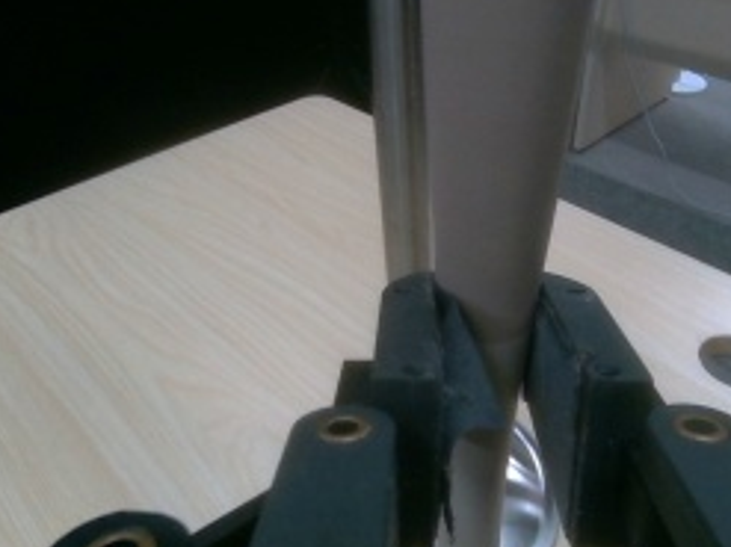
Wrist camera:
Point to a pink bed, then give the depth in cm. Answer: not in the image
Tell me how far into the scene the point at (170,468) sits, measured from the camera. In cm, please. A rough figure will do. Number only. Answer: 37
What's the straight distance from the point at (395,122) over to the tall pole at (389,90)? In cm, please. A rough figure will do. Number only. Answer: 1
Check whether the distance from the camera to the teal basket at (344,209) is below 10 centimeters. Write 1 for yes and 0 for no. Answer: teal basket not found
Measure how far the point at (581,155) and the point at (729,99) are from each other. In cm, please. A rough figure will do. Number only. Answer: 81
